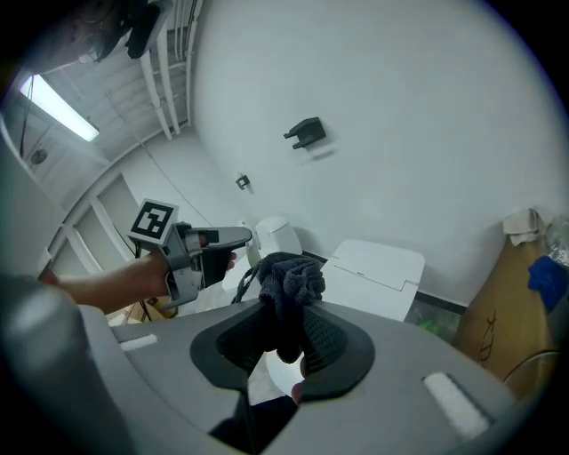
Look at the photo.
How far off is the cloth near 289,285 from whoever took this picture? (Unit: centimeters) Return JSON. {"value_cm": 8}
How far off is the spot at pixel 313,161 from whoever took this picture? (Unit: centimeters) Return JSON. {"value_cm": 69}
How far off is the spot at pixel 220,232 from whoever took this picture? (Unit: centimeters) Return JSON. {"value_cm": 21}
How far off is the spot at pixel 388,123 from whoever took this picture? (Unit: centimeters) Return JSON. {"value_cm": 31}
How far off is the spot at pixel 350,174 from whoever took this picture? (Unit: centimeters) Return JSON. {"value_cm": 56}
